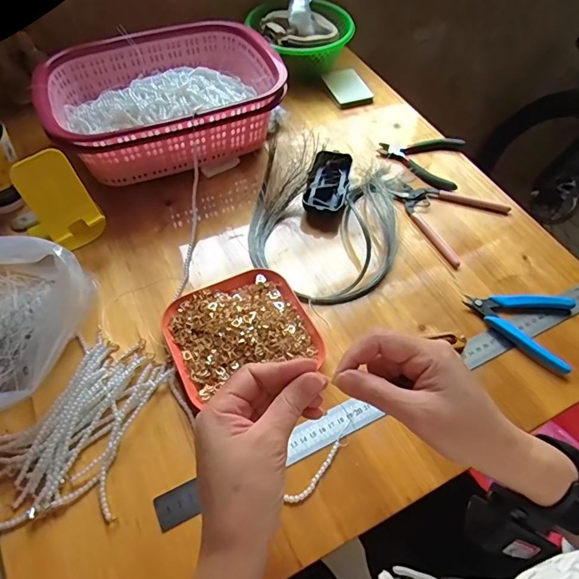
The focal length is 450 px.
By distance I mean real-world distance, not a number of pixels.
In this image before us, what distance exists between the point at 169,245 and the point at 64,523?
306mm

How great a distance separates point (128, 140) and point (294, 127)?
26.4cm

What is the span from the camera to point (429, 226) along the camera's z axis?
570mm

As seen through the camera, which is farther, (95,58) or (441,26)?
(441,26)

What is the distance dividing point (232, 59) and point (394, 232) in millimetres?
374

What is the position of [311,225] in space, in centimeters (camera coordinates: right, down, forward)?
(2.9, -8.2, 57.4)

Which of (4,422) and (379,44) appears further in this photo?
(379,44)

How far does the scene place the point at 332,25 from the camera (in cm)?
72.7

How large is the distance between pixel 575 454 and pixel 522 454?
0.055m

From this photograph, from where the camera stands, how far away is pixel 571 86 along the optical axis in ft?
3.691

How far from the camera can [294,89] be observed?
0.725m

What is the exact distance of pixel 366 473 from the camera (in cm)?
39.8

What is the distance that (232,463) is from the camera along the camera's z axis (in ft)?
0.874

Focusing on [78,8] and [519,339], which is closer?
[519,339]

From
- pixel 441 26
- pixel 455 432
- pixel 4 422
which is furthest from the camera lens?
pixel 441 26

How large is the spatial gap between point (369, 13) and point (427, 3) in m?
0.144

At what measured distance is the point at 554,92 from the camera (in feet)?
3.764

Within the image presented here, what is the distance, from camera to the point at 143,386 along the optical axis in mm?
438

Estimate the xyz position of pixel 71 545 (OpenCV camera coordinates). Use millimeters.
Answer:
(-180, 211, 370)

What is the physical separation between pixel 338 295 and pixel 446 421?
23.8 centimetres

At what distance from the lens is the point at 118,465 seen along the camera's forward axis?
399mm

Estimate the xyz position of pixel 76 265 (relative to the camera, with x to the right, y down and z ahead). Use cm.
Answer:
(-19.5, -2.2, 41.1)

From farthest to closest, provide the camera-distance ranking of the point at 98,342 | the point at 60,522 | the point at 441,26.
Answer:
the point at 441,26
the point at 98,342
the point at 60,522
